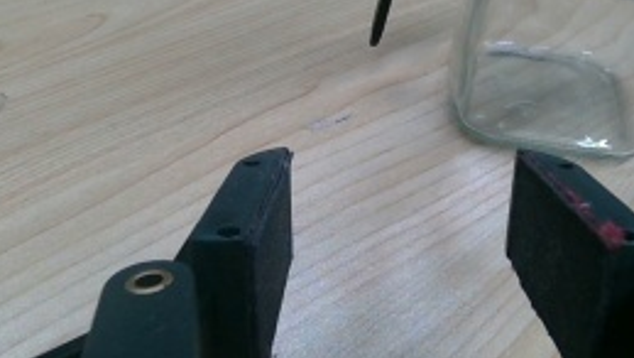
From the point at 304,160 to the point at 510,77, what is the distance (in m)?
0.07

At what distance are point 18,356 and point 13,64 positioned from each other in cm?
12.6

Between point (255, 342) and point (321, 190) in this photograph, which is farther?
point (321, 190)

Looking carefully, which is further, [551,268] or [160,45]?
[160,45]

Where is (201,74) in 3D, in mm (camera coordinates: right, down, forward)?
(-45, -41, 211)

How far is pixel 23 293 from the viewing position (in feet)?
0.48

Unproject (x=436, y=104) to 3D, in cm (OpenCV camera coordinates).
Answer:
(4.6, -2.9, 20.2)

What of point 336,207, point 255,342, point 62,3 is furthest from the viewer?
point 62,3

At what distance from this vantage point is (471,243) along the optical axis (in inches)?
6.23

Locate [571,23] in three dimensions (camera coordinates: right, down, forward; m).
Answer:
(0.073, -0.045, 0.147)

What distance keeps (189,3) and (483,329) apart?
191 mm

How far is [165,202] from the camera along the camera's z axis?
168 mm

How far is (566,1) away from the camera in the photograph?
0.14 meters

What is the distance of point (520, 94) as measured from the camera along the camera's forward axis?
16.7 centimetres

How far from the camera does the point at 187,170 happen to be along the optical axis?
0.18 m

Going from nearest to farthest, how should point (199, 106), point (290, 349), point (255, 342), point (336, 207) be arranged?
point (255, 342) → point (290, 349) → point (336, 207) → point (199, 106)

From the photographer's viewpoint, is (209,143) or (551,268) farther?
(209,143)

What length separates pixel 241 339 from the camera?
74 mm

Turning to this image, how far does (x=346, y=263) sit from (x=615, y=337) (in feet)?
0.29

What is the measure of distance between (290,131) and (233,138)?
20 millimetres

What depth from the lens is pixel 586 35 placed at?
14.9cm

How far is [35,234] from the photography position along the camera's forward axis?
0.523ft

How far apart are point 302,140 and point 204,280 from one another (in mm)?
119
